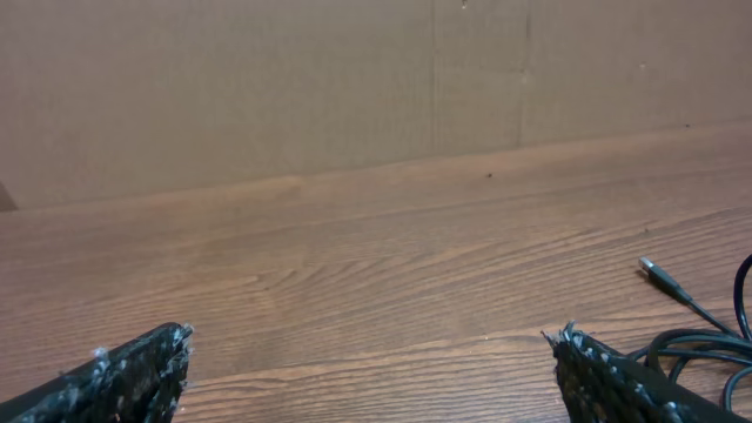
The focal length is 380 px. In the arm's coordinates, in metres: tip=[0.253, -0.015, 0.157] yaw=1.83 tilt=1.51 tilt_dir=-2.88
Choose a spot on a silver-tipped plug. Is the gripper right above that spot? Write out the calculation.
Silver-tipped plug: at (660, 279)
Going straight down, the gripper lands: below the picture
Gap right in the picture ≈ 0.237 m
Gap up in the picture ≈ 0.193 m
Picture right, in the arm's axes = (cos(yaw), sin(yaw)) = (cos(1.83), sin(1.83)) = (-0.256, 0.967)
Picture up, in the arm's axes = (-sin(yaw), cos(yaw)) = (-0.967, -0.256)
Move = gap right × picture right + gap up × picture up = 0.237 × (-0.256, 0.967) + 0.193 × (-0.967, -0.256) = (-0.247, 0.180) m
New position = tip + move = (0.253, -0.015) + (-0.247, 0.180) = (0.006, 0.165) m
Length of the move = √((-0.247)² + 0.180²) = 0.306 m
Lined up (within 0.02 m)? 0.306 ≥ 0.02, so no
